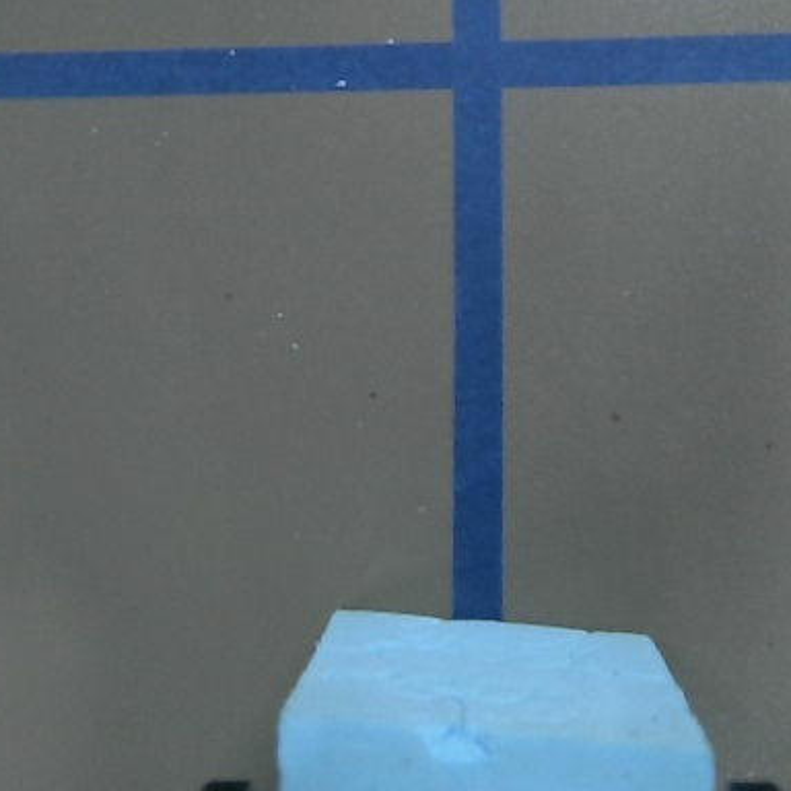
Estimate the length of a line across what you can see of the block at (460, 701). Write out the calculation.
True size ≈ 6.7 cm
Edges: (287, 701), (684, 701)
Size in pixels = 684 - 287 = 397 px
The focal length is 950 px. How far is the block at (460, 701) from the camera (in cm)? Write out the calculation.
Distance = focal length * true size / size in pixels = 950 * 6.7 / 397 = 16.0 cm
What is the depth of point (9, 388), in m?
0.20
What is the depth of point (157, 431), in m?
0.20
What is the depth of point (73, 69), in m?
0.20
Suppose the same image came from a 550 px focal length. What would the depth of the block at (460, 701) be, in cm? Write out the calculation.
Distance = focal length * true size / size in pixels = 550 * 6.7 / 397 = 9.3 cm
